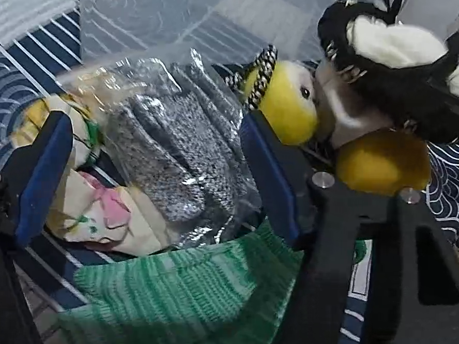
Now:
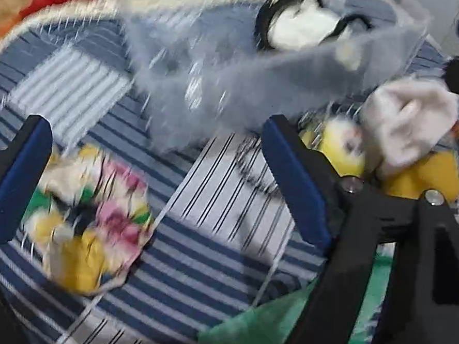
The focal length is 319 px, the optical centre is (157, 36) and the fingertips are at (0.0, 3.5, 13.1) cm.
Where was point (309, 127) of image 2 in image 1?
[255, 69]
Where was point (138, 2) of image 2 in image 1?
out of view
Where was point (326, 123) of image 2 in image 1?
[275, 63]
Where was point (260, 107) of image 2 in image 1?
[201, 43]
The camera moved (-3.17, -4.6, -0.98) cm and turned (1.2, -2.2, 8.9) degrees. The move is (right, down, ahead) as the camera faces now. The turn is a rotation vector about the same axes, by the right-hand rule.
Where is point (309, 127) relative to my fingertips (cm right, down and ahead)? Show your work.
Match in image 1: (255, 69)
Lens distortion: too large to triangulate
Estimated depth ≈ 17.2 cm
Right of the camera ≈ 9.2 cm
Down from the camera ≈ 5.5 cm
Offset = (right, down, depth) - fingertips = (9.2, 5.5, 17.2) - (0.0, 3.5, 13.1) = (9.2, 2.0, 4.1) cm
Between the fingers? no
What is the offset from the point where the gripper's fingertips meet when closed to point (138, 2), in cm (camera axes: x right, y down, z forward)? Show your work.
Match in image 1: out of view, so can't triangulate
Estimated depth ≈ 33.1 cm
Right of the camera = (x - centre x) × depth / focal length = (138 - 157) × 33.1 / 319 = -2.0 cm
Down from the camera = (y - centre y) × depth / focal length = (2 - 36) × 33.1 / 319 = -3.5 cm
Offset = (right, down, depth) - fingertips = (-2.0, -3.5, 33.1) - (0.0, 3.5, 13.1) = (-2.0, -7.0, 20.0) cm
Between the fingers? no
